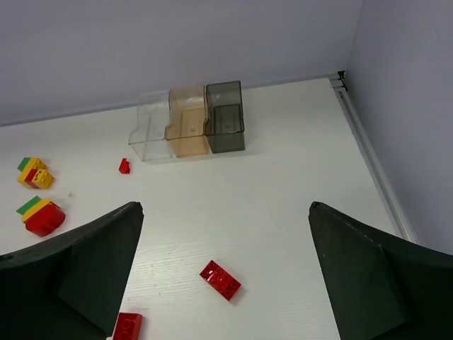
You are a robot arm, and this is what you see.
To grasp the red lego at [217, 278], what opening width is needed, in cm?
3.0 cm
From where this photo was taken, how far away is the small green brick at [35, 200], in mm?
562 mm
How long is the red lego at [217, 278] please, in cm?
6.1 cm
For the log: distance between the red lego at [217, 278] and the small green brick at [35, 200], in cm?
40.8 cm
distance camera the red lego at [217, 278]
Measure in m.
0.438 m
